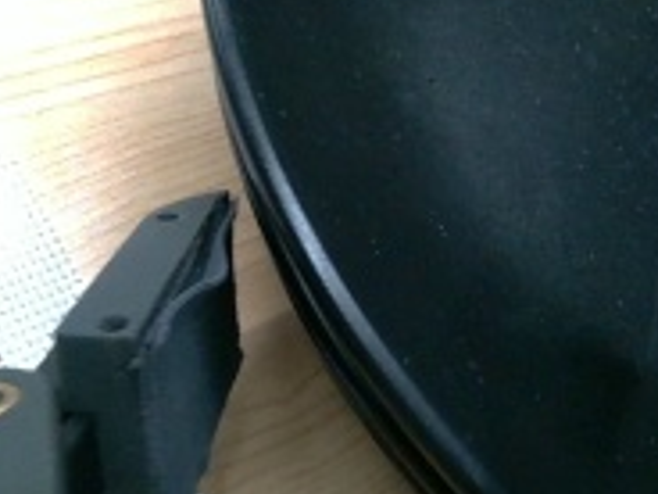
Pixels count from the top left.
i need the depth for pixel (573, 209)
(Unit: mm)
133 mm
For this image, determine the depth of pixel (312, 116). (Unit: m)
0.10 m
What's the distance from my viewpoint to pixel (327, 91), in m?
0.11 m
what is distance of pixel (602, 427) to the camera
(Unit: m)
0.10 m
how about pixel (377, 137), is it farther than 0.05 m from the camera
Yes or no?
yes
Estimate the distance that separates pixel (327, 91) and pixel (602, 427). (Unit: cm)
6 cm
